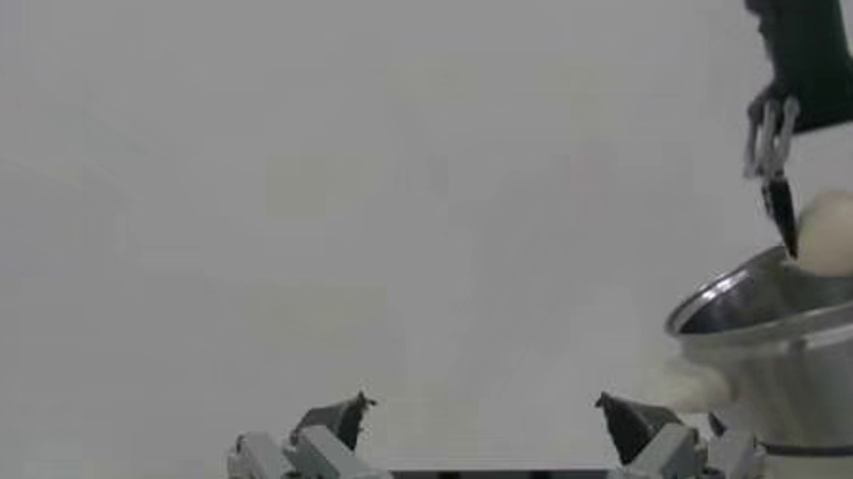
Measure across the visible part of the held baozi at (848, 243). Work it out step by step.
True span ≈ 5.7 cm
Opposite edges: (848, 191), (848, 275)
Span in pixels = 275 - 191 = 84 px
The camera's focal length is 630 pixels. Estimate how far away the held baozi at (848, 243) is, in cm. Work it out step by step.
Distance = focal length · true span / span in pixels = 630 · 5.7 / 84 = 42.8 cm
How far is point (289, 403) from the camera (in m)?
0.700
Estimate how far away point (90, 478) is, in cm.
70.8
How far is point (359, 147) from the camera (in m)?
0.689
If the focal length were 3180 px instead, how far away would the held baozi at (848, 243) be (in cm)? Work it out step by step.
Distance = focal length · true span / span in pixels = 3180 · 5.7 / 84 = 215.8 cm
